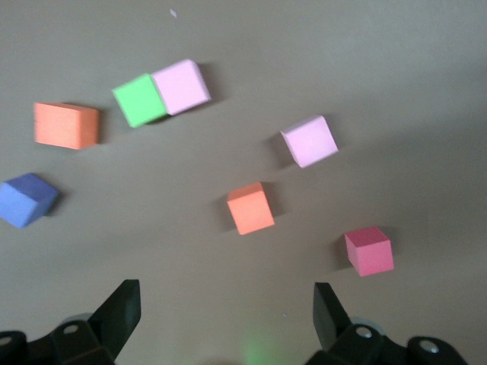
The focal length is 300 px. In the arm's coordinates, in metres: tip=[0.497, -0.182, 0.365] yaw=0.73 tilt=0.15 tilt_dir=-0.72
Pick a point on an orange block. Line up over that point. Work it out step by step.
Orange block: at (251, 208)
Where the gripper would land: (235, 171)
Offset right in the image ≈ 0.024 m
Offset up in the image ≈ -0.051 m
Image right, in the arm's axes = (cos(yaw), sin(yaw)) = (cos(0.73), sin(0.73)) = (0.745, 0.667)
Image up, in the arm's axes = (-sin(yaw), cos(yaw)) = (-0.667, 0.745)
Move = offset right · image right + offset up · image up = 0.024 · (0.745, 0.667) + (-0.051) · (-0.667, 0.745) = (0.052, -0.022) m
Goal = tip + move = (0.497, -0.182) + (0.052, -0.022) = (0.549, -0.204) m
Length of the move = √(0.052² + (-0.022)²) = 0.056 m
Lined up before moving (within 0.02 m)? 0.056 ≥ 0.02, so no
